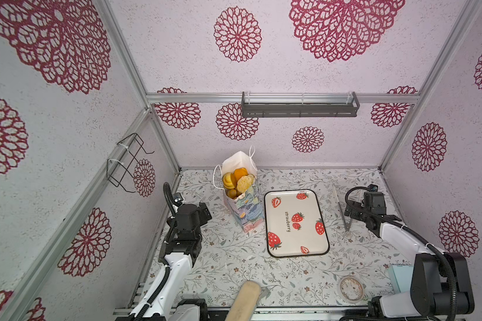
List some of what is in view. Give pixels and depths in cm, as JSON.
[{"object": "round tape roll", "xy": [350, 289], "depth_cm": 83.2}, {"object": "beige long baguette loaf", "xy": [247, 295], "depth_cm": 79.2}]
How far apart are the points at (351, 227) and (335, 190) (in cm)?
22.3
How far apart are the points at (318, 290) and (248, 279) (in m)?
0.270
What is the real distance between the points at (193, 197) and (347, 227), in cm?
76.6
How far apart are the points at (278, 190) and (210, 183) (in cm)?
37.4
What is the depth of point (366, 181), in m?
1.191
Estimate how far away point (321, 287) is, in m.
0.836
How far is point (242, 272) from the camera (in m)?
0.873
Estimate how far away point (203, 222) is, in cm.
77.7
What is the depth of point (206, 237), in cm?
97.1
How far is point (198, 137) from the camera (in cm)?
112.0
